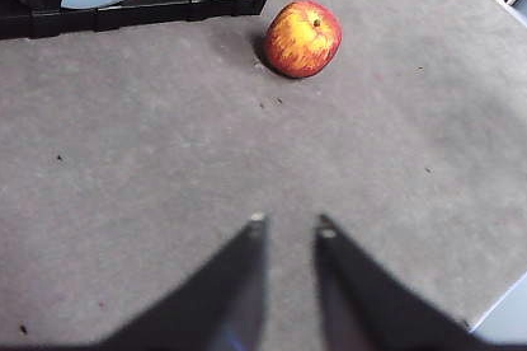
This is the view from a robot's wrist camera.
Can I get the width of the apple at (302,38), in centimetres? 6.8 cm
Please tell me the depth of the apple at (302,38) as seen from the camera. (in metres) 0.545 m
